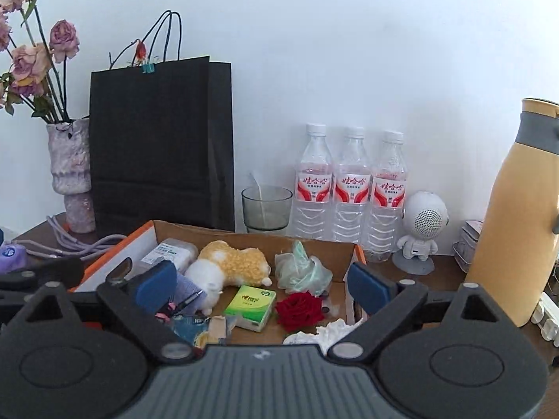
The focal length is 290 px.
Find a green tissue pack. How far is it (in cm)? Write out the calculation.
Pixel: (250, 301)
Endpoints: (228, 304), (271, 313)
Apparent size = sqrt((271 - 228)^2 + (313 - 304)^2) = 44 px
Physical size: about 5.4 cm
Distance from the camera = focal length * physical size / apparent size = 290 * 5.4 / 44 = 35.6 cm
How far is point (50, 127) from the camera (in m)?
0.45
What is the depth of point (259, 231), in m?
0.48
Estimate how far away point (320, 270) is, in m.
0.38
